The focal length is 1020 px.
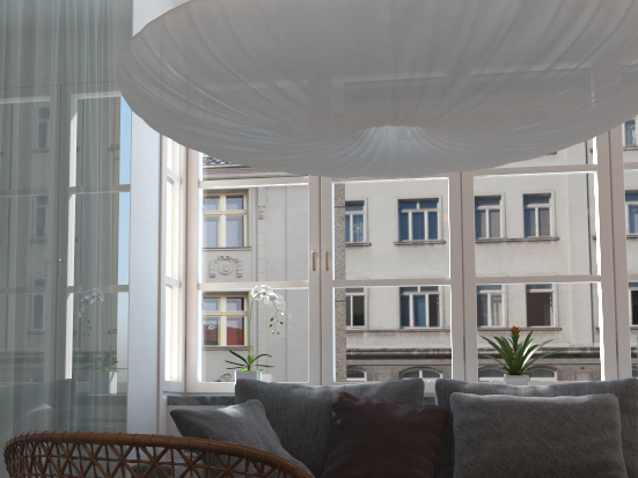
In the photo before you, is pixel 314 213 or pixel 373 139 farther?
pixel 314 213

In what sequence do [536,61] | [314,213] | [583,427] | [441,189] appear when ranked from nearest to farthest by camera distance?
1. [536,61]
2. [583,427]
3. [314,213]
4. [441,189]

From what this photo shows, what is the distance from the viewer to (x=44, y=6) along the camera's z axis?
3404 mm

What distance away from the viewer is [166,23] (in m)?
2.31

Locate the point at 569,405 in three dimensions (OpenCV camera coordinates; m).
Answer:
(0.99, 0.66, 4.14)

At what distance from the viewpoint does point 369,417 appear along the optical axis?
4190mm

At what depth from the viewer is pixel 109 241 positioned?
157 inches

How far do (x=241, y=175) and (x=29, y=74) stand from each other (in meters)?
61.6

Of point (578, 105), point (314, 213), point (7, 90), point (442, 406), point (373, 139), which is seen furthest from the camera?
point (314, 213)

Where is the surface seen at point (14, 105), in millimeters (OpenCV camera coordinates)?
(-941, -413, 3122)

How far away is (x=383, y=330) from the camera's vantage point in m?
61.6

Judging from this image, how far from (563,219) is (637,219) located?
386 centimetres

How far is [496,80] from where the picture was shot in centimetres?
233

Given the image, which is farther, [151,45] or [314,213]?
[314,213]

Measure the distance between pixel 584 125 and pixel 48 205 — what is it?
172 centimetres

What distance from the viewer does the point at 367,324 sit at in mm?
61967

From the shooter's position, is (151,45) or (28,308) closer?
(151,45)

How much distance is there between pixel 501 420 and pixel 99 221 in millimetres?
1769

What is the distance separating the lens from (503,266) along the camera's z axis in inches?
2343

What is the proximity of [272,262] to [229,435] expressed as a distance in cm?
5944

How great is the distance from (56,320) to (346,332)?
5922 cm

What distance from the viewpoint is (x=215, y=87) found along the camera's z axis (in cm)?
241

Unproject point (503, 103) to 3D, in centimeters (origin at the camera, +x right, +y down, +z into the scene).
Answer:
(42, -31, 245)
